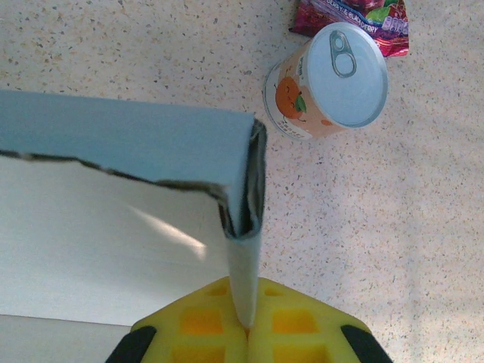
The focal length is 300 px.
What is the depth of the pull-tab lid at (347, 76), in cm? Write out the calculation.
Real size ≈ 7.4 cm
Edge pixels: (343, 23), (352, 127)
Size in the image = √((352 − 343)² + (127 − 23)²) = 104 px
Distance = focal length × real size / size in the image = 300 × 7.4 / 104 = 21.3 cm
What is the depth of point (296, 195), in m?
0.262
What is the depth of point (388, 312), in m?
0.305
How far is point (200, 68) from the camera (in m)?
0.229
